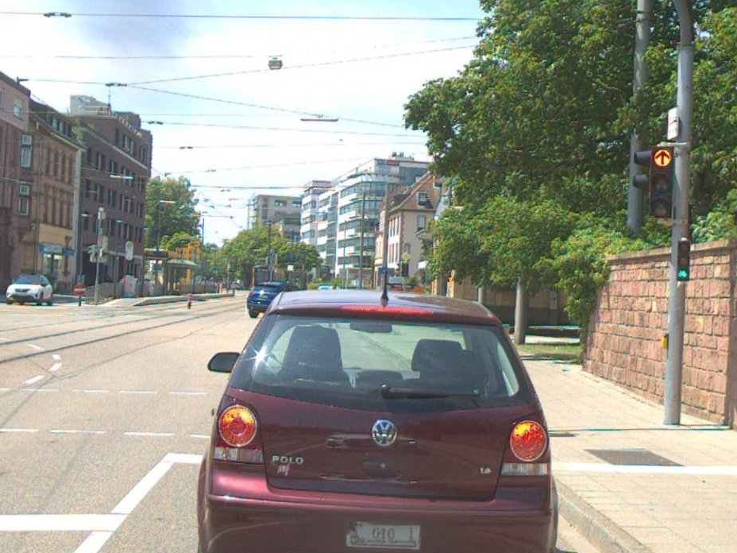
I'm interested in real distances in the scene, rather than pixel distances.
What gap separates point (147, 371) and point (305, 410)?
16395mm

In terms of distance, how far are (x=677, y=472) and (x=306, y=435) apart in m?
6.00

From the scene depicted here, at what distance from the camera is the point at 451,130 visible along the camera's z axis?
94.0 ft

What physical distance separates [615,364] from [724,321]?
225 inches

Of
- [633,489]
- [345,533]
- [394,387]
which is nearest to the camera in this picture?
[345,533]

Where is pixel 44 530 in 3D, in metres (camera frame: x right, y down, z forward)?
(-1.93, 1.44, 7.64)

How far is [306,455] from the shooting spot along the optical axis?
536 centimetres

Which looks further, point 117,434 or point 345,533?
point 117,434

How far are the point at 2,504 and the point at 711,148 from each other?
16.5 metres

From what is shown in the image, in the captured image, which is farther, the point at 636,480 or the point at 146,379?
the point at 146,379

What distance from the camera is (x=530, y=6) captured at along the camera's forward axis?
79.6 feet

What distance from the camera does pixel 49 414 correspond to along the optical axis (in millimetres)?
14106

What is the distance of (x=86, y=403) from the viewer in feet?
50.6

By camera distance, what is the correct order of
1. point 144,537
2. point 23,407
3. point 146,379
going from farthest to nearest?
point 146,379 → point 23,407 → point 144,537

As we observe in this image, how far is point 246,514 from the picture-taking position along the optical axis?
210 inches

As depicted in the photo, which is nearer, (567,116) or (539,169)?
(567,116)

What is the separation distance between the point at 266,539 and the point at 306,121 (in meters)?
53.9

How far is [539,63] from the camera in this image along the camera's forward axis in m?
26.3

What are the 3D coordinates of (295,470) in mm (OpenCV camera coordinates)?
(-309, 781, 5403)

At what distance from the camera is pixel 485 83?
26967 millimetres

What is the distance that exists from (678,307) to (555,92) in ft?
31.9

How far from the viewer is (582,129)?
2874 cm

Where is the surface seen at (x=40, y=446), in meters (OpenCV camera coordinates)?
(-2.93, 1.44, 11.46)
